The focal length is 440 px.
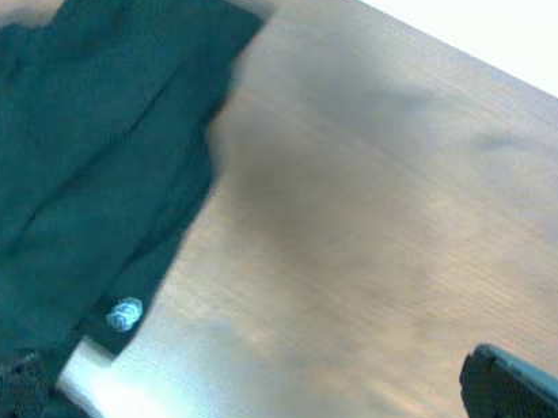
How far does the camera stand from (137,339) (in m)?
0.32

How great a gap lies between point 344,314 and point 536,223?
7.92 inches

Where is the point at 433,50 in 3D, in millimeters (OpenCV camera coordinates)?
(150, -154, 438)

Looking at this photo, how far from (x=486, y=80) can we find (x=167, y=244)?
34.2 cm

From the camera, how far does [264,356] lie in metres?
0.34

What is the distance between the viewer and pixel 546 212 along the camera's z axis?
413 mm

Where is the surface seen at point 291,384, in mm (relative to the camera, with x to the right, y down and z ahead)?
(9, 134, 336)

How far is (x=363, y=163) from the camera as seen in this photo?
0.39 meters

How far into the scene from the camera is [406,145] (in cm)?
40.6

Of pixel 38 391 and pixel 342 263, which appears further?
pixel 342 263

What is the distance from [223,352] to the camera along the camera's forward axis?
333 mm

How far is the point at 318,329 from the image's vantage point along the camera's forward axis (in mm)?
350

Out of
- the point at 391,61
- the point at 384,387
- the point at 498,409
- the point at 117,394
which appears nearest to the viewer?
the point at 498,409

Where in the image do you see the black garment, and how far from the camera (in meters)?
(23,243), 0.303 meters

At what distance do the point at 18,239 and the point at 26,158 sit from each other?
0.06m

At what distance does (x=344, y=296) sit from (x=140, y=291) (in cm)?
16.1

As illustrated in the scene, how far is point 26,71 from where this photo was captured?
32.6 centimetres

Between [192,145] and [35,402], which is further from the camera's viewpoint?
[192,145]
